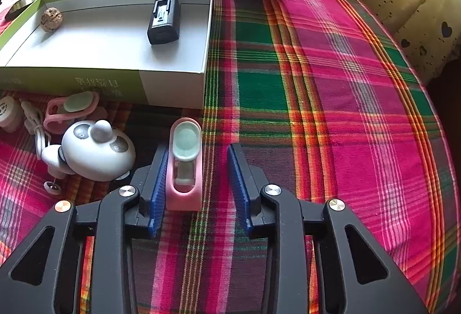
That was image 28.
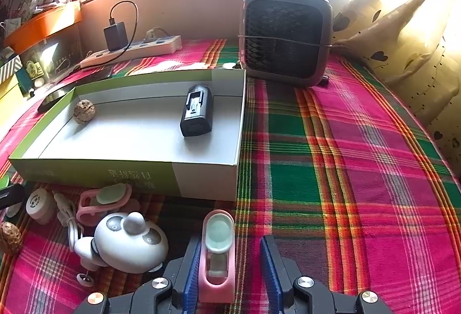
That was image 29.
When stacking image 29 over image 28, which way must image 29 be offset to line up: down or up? Up.
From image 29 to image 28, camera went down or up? Down.
